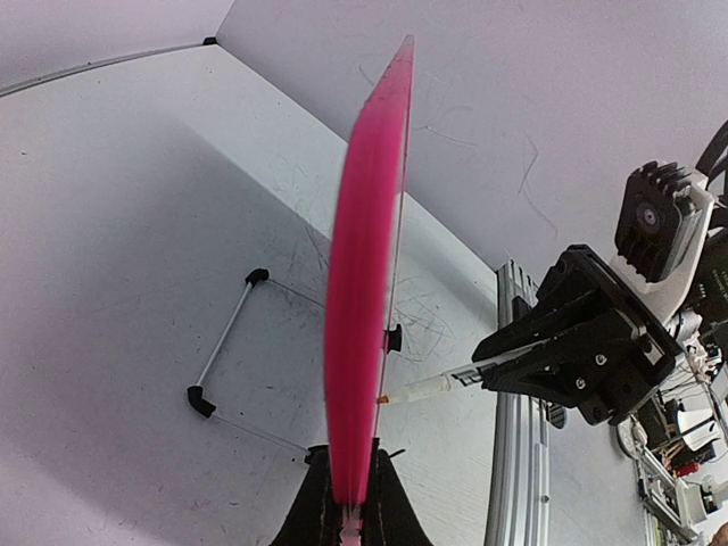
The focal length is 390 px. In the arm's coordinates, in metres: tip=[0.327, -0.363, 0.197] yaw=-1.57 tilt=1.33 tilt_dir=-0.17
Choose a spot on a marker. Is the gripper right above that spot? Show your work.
Marker: pixel (463, 375)
Where the gripper would land: (192, 523)
Offset right in the image ~ 0.069 m
Offset up in the image ~ 0.057 m
Image right, in the arm's axes = (cos(yaw), sin(yaw)) = (cos(-1.57), sin(-1.57)) = (0.001, -1.000)
Image up, in the arm's axes = (-sin(yaw), cos(yaw)) = (1.000, 0.001)
Move = offset right * image right + offset up * image up = 0.069 * (0.001, -1.000) + 0.057 * (1.000, 0.001) = (0.057, -0.069) m
Goal = tip + move = (0.327, -0.363) + (0.057, -0.069) = (0.384, -0.432) m
Length of the move = sqrt(0.057**2 + (-0.069)**2) = 0.089 m
Lined up (within 0.02 m)? 0.089 >= 0.02, so no
